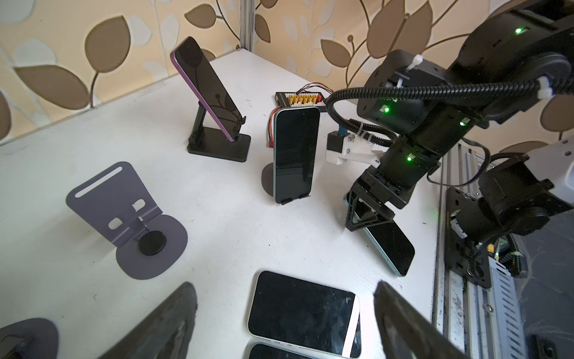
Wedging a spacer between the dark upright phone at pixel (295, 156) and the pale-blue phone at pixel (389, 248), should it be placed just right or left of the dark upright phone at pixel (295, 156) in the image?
right

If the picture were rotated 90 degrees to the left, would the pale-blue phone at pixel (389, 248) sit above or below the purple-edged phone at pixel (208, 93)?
above

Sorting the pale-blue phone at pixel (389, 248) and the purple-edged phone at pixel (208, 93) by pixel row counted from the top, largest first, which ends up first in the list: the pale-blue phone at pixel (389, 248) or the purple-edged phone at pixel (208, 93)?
the pale-blue phone

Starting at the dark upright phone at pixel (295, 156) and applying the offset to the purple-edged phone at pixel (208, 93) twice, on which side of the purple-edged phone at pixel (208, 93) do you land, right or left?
left

